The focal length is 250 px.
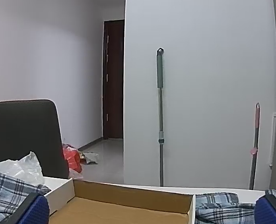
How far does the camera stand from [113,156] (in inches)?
135.16

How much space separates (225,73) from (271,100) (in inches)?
12.73

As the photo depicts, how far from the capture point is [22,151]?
1.108 meters

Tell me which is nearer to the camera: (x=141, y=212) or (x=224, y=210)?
(x=224, y=210)

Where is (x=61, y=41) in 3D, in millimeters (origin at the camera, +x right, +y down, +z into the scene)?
(-999, -923, 2989)

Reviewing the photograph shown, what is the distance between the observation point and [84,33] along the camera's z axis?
3.592 meters

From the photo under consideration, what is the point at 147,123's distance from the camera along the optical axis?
150.9 cm

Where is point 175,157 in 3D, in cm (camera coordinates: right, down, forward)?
(22.9, 28.3, 147.9)

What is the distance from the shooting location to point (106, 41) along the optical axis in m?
4.284

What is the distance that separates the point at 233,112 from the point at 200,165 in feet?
1.249

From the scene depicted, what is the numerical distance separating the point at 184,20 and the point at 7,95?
1726mm

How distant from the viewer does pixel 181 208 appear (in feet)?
1.316

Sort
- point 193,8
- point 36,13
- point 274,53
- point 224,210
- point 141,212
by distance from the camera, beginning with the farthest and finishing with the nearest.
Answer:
point 36,13 > point 193,8 > point 274,53 > point 141,212 > point 224,210

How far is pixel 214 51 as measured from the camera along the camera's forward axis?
1374mm

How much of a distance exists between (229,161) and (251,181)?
32.9cm

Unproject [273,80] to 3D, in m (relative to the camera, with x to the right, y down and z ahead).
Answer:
(0.806, -0.196, 1.292)

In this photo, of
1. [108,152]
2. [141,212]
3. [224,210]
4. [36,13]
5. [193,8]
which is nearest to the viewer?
[224,210]

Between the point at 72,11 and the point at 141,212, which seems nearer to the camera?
the point at 141,212

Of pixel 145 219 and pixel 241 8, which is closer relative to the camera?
pixel 145 219

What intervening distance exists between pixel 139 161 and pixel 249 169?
70.1cm

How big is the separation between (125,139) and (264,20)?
1158mm

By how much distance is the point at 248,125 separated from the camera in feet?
4.439

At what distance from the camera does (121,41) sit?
419.8cm
